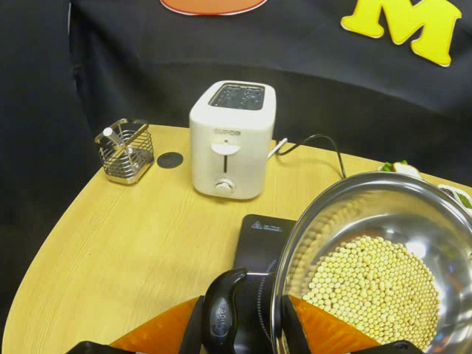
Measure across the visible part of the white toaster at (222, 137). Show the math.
True size ≈ 10.9 cm
Opposite edges: (190, 133), (269, 144)
Size in pixels = √((269 − 190)² + (144 − 133)²) = 80 px
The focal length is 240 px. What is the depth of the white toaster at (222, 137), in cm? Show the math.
Depth = focal length × true size / size in pixels = 240 × 10.9 / 80 = 32.7 cm
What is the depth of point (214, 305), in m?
0.124
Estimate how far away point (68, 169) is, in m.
0.513
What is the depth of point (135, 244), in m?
0.296
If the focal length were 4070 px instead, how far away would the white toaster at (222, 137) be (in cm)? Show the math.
Depth = focal length × true size / size in pixels = 4070 × 10.9 / 80 = 554.5 cm
